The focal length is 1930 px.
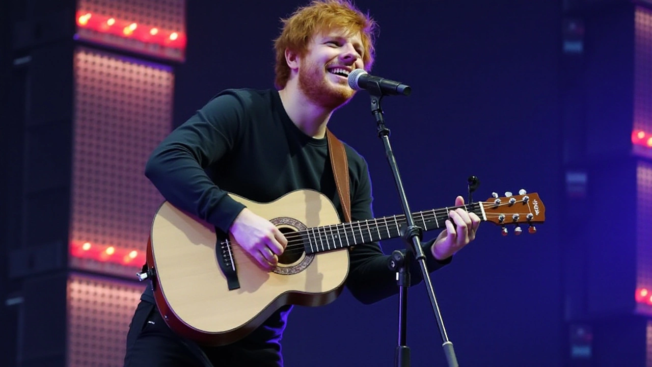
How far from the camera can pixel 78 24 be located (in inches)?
366

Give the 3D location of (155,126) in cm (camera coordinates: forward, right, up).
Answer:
(966, -85, 28)

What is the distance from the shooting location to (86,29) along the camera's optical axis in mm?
9336

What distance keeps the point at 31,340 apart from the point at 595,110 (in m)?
4.04

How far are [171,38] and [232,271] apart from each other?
12.2 feet

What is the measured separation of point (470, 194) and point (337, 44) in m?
1.01

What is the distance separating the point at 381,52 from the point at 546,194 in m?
1.30

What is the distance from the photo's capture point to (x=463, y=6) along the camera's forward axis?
1174cm

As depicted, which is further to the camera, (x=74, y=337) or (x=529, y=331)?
(x=529, y=331)

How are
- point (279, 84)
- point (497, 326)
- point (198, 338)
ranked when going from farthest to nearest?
point (497, 326) → point (279, 84) → point (198, 338)

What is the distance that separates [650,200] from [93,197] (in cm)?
368

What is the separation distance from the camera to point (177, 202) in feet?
20.7

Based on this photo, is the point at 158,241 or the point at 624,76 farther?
the point at 624,76

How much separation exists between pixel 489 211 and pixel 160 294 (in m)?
1.15

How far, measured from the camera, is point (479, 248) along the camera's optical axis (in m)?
11.1

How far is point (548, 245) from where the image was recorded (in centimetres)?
1116

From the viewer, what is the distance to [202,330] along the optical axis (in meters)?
6.00

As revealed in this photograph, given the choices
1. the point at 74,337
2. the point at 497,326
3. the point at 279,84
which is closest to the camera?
the point at 279,84

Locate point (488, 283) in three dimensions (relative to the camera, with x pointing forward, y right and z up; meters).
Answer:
(11.01, 0.92, -0.57)

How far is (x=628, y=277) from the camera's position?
11.0 meters

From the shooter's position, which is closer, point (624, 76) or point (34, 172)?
point (34, 172)

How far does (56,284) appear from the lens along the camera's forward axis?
899cm

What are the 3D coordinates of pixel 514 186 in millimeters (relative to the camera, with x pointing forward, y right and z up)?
(11070, 1077, -19)
